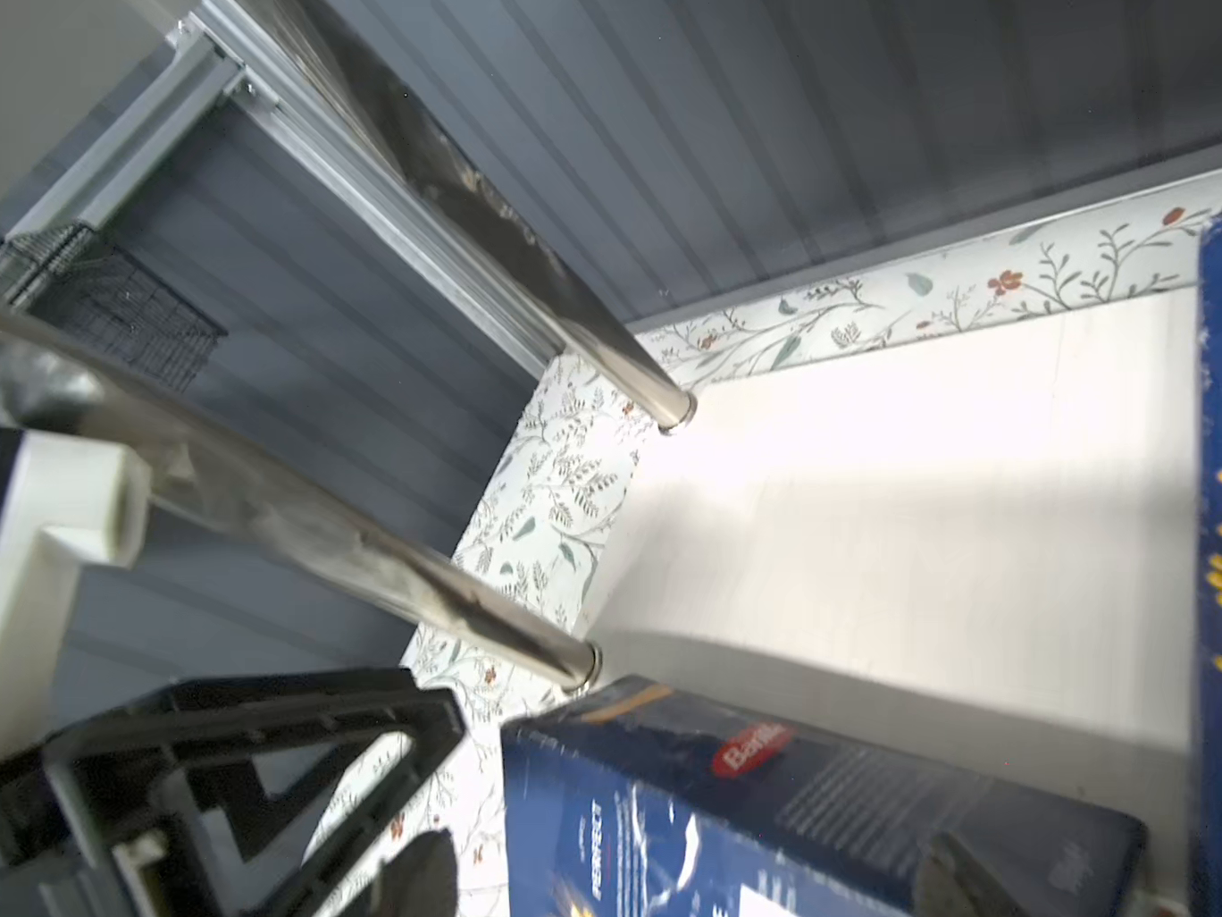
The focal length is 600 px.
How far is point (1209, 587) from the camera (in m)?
0.151
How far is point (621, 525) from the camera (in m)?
0.371
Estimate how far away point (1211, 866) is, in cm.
12.8
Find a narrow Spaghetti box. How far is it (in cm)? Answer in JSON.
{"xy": [719, 839], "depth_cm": 15.9}
